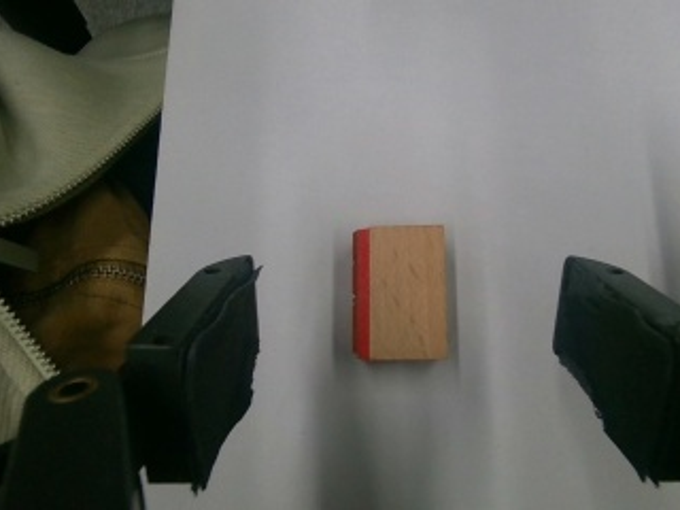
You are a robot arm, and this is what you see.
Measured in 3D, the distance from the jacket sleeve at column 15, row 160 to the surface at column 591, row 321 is 220 millimetres.
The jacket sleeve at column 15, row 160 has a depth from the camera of 198 millimetres.
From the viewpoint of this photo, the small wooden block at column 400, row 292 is 121 millimetres away.
